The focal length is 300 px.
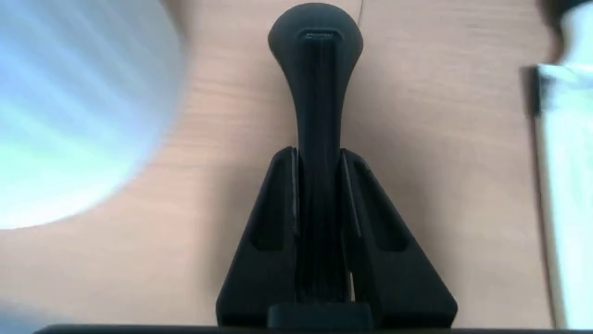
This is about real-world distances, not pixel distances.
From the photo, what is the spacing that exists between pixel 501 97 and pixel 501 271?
4.02 inches

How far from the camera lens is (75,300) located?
0.15 meters

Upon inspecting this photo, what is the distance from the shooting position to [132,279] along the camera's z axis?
15.1cm

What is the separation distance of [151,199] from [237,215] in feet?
0.17

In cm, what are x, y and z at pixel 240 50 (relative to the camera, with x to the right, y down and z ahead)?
(-3.7, -7.8, 20.4)

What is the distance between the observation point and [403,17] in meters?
0.22

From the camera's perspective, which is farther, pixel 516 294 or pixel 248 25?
pixel 248 25

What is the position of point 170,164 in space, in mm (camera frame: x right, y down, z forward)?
(-73, 0, 176)

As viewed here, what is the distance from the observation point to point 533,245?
14.7cm

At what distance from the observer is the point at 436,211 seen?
0.16m

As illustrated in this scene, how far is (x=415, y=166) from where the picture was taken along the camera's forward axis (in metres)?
0.17

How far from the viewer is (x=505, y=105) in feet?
0.59

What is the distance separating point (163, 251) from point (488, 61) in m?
0.23

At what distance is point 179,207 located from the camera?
166 millimetres

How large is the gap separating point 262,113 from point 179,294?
4.34 inches

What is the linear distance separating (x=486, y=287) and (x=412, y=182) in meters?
0.06

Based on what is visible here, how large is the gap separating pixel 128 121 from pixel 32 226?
0.08 meters

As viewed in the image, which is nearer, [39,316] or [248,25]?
[39,316]

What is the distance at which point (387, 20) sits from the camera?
0.716 feet

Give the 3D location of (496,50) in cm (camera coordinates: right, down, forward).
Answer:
(13.0, -7.4, 19.3)
